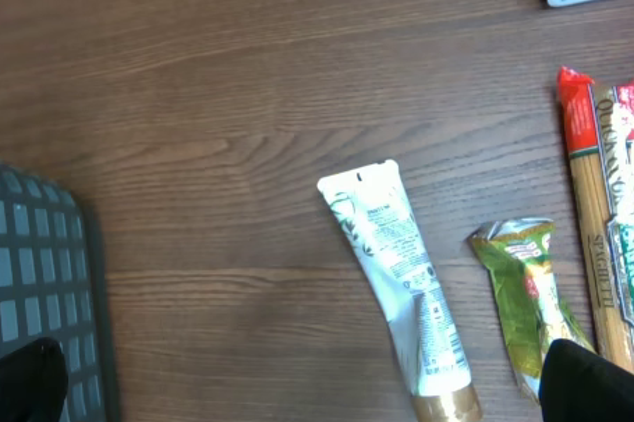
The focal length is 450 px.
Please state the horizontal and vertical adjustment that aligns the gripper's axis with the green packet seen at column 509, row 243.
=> Move the gripper 15.3 cm right and 9.5 cm down.
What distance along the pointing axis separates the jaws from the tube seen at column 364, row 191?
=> Approx. 27.0 cm.
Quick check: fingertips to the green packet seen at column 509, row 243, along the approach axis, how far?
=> Approx. 20.8 cm.
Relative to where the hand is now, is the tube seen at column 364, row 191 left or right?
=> That's right.
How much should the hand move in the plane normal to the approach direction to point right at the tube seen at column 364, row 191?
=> The sideways and vertical offset from the gripper's axis to the tube seen at column 364, row 191 is 5.7 cm right and 8.3 cm down.
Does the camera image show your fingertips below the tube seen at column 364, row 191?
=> Yes.
